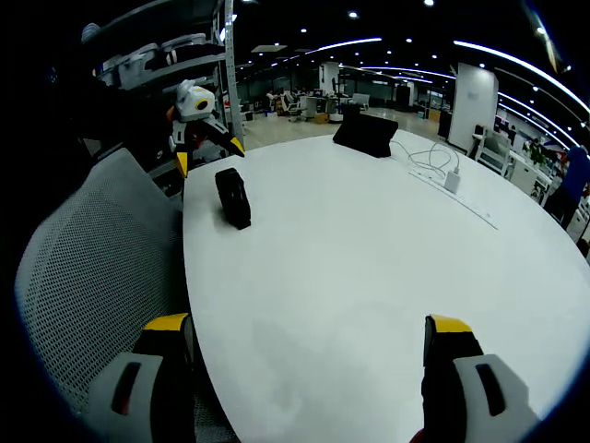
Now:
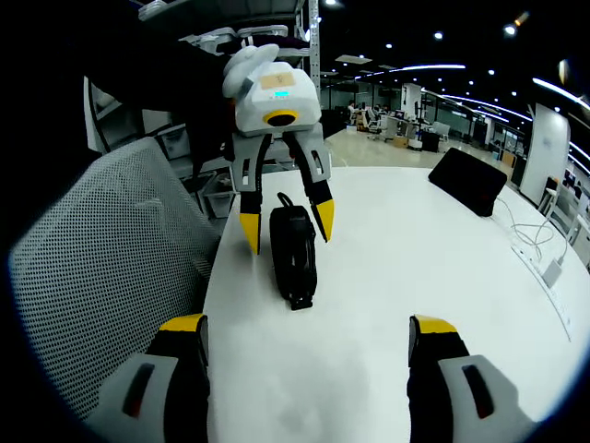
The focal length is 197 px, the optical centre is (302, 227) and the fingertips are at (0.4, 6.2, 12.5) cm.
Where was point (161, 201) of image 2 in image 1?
[140, 197]
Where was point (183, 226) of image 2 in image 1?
[159, 217]
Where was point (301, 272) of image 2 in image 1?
[239, 201]
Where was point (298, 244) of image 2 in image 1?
[234, 186]
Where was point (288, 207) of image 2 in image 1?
[224, 170]
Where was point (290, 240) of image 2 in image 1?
[228, 184]
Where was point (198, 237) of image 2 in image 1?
[170, 222]
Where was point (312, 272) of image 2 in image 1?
[245, 202]
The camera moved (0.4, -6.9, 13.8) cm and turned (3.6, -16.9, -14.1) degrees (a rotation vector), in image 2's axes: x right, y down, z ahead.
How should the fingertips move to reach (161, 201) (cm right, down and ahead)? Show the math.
Match in image 1: (140, 197)
Lens distortion: too large to triangulate
Depth ≈ 21.8 cm
Right of the camera ≈ -19.4 cm
Down from the camera ≈ -3.5 cm
Offset = (right, down, depth) − fingertips = (-19.4, -3.5, 21.8) − (0.4, 6.2, 12.5) = (-19.8, -9.7, 9.3) cm
Would closing now pinch that exact spot? no
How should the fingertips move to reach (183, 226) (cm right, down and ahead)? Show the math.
Match in image 1: (159, 217)
Lens distortion: too large to triangulate
Depth ≈ 25.3 cm
Right of the camera ≈ -17.6 cm
Down from the camera ≈ -0.1 cm
Offset = (right, down, depth) − fingertips = (-17.6, -0.1, 25.3) − (0.4, 6.2, 12.5) = (-18.0, -6.3, 12.8) cm
Would closing now pinch that exact spot? no
